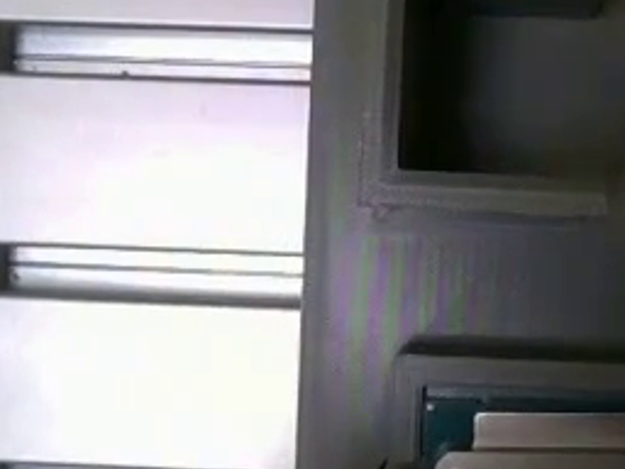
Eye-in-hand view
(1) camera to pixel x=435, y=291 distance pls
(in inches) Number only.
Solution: 6.4
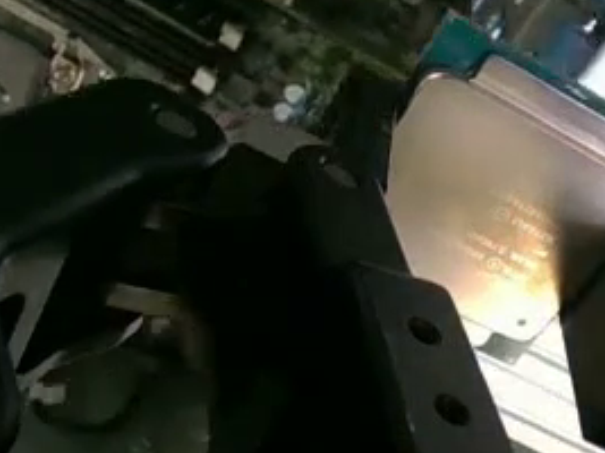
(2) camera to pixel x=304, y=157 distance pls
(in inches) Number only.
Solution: 4.6
